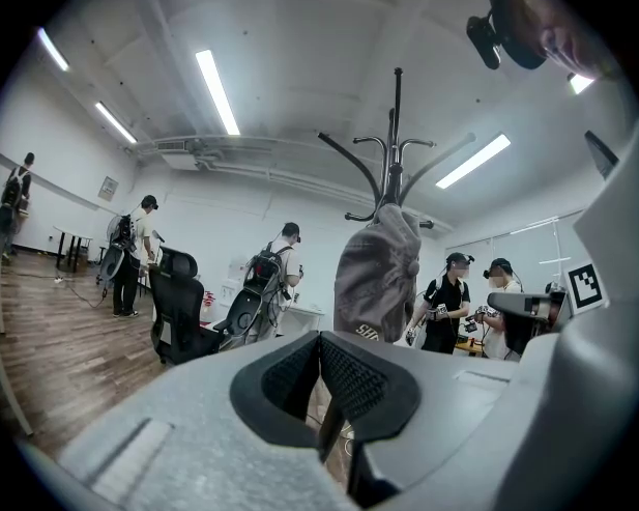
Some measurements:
Query: Relative to the camera, is pixel <258, 187> farther off than pixel <390, 146>?
Result: yes
Query: Depth-wise, which is further back, pixel <435, 231> or pixel <446, 193>? Tell me briefly.
Result: Pixel <435, 231> is further.
Query: How far off is pixel <341, 231> from whoever took this picture, in metres? Tell me briefly.
Result: About 3.14 m from the camera.
Query: Give the depth of pixel <277, 223> relative to the camera. [metres] Tell me briefly.
Result: Its depth is about 3.01 m.
